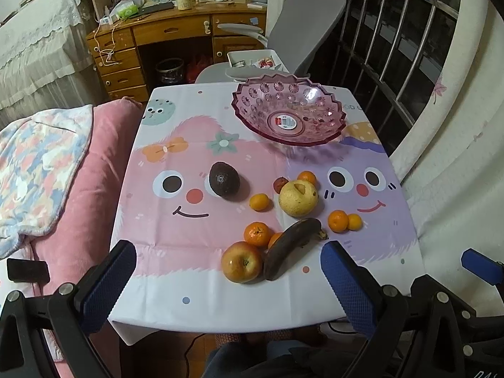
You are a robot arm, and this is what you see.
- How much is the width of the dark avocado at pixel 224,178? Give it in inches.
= 2.3
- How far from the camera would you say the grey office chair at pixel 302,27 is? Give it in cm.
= 67.5
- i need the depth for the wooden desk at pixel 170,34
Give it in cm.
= 110.6
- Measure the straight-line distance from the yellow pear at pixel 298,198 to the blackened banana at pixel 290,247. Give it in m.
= 0.087
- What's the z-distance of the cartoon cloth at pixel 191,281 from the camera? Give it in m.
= 0.347
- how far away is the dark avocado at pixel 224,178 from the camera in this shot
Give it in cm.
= 39.7
